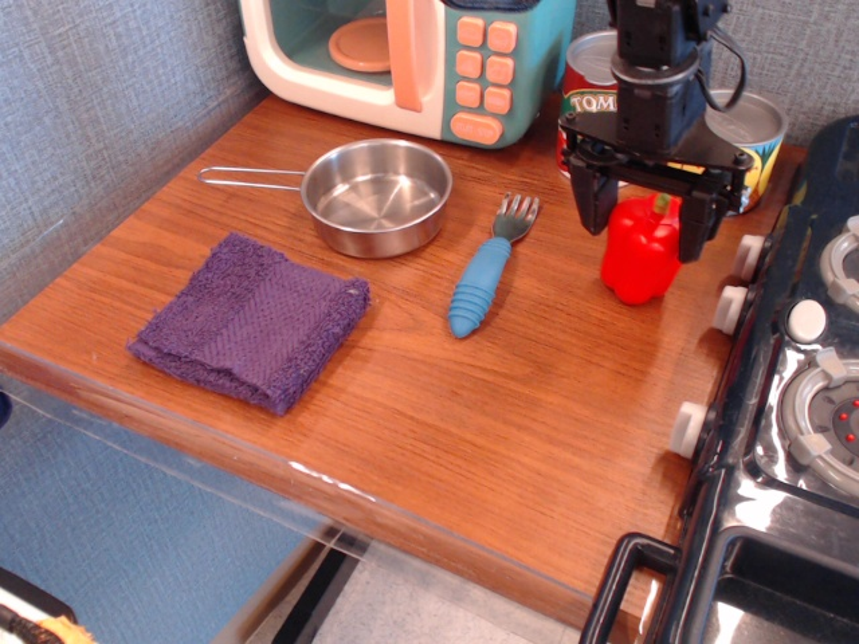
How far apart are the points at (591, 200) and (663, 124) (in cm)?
7.0
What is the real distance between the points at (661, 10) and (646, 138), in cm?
6.7
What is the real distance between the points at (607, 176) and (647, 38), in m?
0.100
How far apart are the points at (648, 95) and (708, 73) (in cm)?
4.5
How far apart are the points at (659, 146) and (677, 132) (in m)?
0.011
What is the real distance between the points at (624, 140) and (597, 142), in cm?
2.9
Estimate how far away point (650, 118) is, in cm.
39.4
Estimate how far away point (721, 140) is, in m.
0.404
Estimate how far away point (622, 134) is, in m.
0.411
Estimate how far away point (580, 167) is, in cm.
43.9
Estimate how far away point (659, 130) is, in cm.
39.6
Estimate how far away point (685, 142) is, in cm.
40.8
